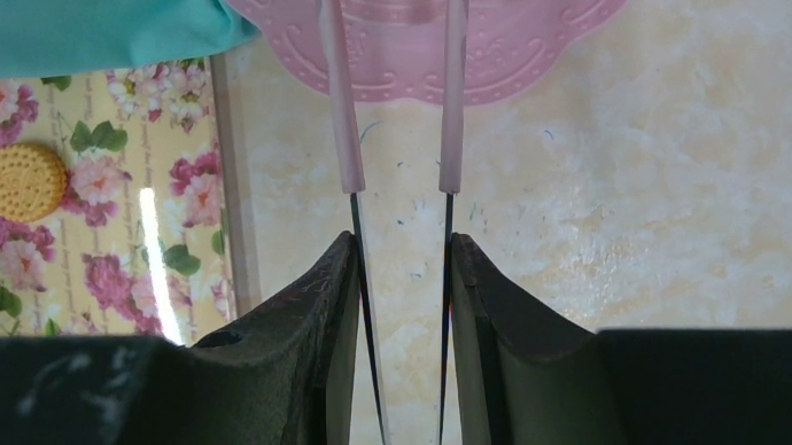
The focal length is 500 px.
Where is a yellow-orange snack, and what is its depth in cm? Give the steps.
Position in the image: (26, 180)
Opposite edges: (26, 143), (26, 221)
Span in the image = 221 - 143 = 78 px
Real span: about 4.7 cm
Distance from the camera = focal length * real span / span in the image = 500 * 4.7 / 78 = 30.1 cm
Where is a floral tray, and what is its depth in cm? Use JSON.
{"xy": [114, 267], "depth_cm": 30.7}
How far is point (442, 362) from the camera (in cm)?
30.6
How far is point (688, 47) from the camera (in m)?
0.287
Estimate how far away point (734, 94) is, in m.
0.288
